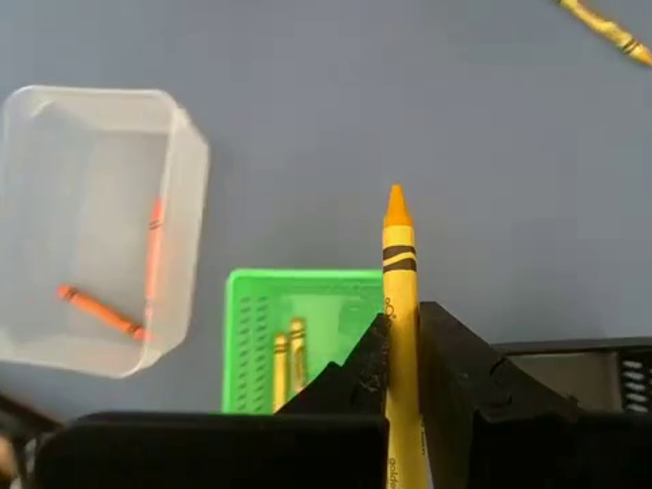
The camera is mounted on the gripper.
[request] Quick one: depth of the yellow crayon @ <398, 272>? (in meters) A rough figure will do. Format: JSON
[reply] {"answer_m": 0.10}
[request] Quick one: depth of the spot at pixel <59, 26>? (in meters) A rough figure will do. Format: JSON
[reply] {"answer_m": 0.38}
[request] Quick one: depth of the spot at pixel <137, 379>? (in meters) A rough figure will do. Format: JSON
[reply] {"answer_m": 0.35}
